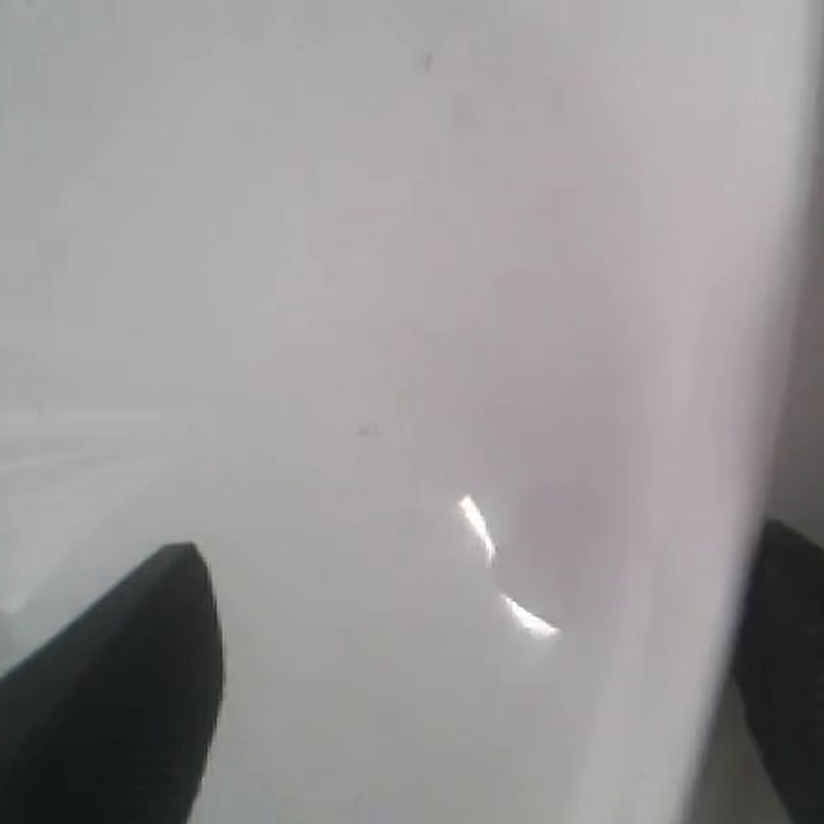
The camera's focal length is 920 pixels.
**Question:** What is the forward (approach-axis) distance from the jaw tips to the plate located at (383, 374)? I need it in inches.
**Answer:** 1.9 in from the fingertips.

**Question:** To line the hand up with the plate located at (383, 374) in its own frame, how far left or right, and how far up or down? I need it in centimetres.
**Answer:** Move 1.1 cm left and 2.2 cm up.

